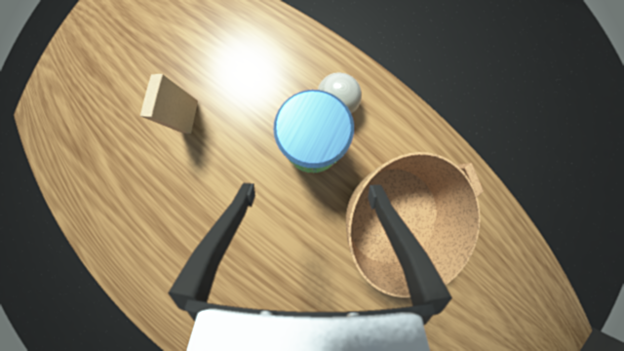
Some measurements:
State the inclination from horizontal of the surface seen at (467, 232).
About 85°.
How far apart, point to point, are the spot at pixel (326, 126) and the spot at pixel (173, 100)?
About 0.194 m.
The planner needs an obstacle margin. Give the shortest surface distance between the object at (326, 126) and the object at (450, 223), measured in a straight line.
About 0.033 m.
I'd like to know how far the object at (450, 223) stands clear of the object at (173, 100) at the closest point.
About 0.232 m.
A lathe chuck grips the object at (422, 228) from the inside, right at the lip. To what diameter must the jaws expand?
About 0.151 m.
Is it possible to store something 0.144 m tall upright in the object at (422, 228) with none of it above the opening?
Nope.
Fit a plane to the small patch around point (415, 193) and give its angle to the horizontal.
About 0°.
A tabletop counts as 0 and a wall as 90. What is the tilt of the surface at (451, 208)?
About 82°.
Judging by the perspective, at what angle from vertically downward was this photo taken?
About 2°.
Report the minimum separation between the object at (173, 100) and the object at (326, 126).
About 0.140 m.
